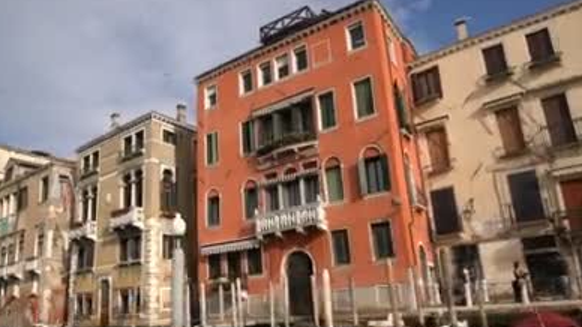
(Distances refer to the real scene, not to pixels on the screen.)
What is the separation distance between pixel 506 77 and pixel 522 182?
4.11 meters

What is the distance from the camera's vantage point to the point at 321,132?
18.7 meters

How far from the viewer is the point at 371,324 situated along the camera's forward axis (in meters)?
12.0

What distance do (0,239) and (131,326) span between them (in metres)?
15.5

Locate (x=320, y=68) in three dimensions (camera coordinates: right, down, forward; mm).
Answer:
(1196, -3925, 19610)

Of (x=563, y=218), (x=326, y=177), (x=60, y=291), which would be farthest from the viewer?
(x=60, y=291)

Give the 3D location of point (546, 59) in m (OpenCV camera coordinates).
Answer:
(9.21, -3.72, 17.40)

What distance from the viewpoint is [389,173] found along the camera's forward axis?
1668cm

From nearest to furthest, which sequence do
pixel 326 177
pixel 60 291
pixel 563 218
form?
pixel 563 218
pixel 326 177
pixel 60 291

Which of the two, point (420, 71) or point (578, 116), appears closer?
point (578, 116)

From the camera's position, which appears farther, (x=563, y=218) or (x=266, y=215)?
(x=266, y=215)

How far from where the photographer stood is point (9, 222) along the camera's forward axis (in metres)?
30.1

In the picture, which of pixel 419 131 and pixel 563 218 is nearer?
pixel 563 218

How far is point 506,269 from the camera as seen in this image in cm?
1623

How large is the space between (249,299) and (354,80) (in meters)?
9.59

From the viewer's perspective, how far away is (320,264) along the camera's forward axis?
56.5ft

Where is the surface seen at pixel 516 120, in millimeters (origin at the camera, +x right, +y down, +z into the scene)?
(8326, -1543, 17602)

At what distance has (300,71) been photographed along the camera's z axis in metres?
20.3

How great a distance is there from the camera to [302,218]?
57.5 feet

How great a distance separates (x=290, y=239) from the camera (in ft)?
59.0

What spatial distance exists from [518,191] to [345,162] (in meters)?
6.18

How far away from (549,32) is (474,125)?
4141 millimetres

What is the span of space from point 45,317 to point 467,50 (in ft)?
84.1
